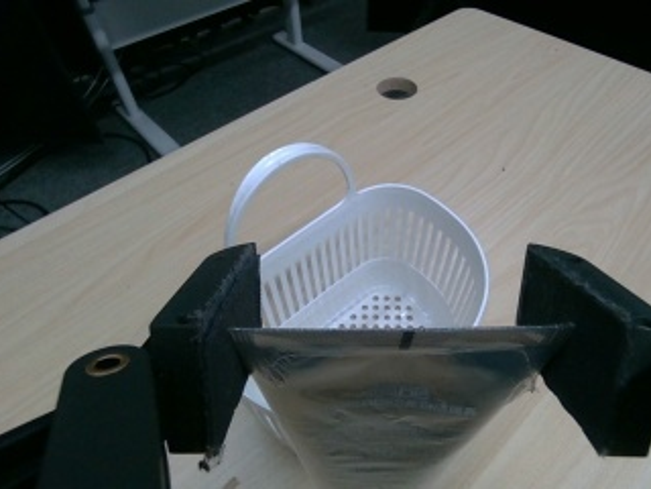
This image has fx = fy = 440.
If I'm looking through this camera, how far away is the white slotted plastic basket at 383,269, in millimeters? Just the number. 337
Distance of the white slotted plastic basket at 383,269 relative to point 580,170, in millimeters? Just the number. 247
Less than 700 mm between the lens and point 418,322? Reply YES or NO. YES.
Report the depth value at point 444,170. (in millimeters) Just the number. 438
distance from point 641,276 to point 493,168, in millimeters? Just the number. 164
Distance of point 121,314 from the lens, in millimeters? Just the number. 356
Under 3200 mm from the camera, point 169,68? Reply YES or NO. YES.
